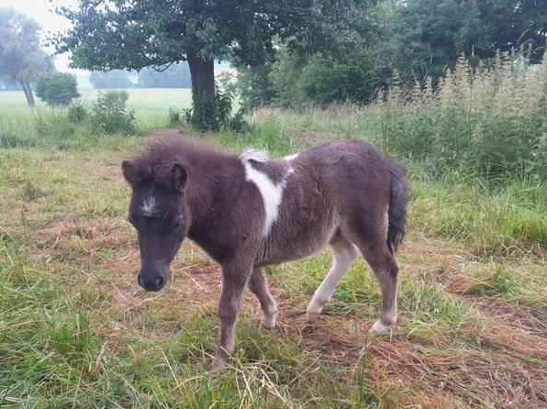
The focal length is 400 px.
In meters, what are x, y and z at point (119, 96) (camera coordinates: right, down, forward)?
(-5.36, -3.74, 14.05)

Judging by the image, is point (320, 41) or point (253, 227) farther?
point (320, 41)

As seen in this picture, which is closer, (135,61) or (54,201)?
(54,201)

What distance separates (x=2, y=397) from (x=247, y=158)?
2.03 m

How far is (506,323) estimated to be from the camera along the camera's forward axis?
3101mm

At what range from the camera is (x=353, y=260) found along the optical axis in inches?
136

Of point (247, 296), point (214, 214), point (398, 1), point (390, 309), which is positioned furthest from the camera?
point (398, 1)

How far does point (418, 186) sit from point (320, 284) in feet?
10.2

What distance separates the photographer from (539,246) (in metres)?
4.21

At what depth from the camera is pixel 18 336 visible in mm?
2455

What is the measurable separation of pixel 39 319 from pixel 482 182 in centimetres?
575

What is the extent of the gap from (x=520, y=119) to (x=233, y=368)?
595cm

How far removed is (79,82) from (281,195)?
38.6 m

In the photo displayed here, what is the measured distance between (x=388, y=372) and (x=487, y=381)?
23.4 inches

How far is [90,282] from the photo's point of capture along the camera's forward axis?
11.5ft

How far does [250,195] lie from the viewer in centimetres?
271

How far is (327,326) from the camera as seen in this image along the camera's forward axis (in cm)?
309

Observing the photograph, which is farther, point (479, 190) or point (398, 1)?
point (398, 1)

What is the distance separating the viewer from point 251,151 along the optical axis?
9.93 feet

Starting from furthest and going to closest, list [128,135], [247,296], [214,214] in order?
[128,135]
[247,296]
[214,214]

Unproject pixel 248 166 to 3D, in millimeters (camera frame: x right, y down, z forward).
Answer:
(-181, -270, 2872)

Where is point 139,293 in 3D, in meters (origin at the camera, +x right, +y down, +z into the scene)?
(-1.17, 0.79, 3.45)

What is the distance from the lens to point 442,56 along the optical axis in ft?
71.3
